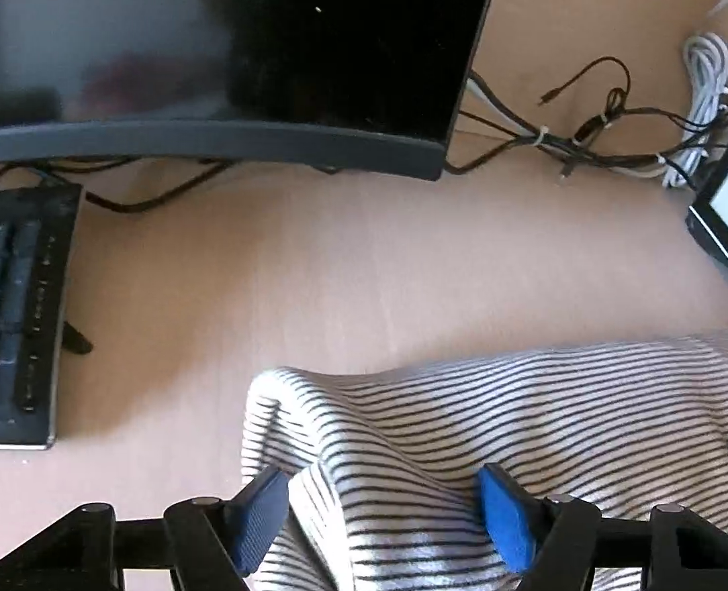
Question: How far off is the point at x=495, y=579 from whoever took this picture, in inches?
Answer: Looks like 4.7 inches.

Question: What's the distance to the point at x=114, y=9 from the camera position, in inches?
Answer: 6.3 inches from the camera.

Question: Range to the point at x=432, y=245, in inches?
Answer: 13.0 inches, roughly.

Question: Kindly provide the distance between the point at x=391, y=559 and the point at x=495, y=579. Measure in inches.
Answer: It comes to 1.2 inches.

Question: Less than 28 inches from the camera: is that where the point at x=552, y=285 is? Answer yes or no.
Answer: Yes.

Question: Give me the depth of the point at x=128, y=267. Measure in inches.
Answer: I'd say 10.5 inches.

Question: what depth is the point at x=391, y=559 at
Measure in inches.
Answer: Estimated at 4.6 inches.

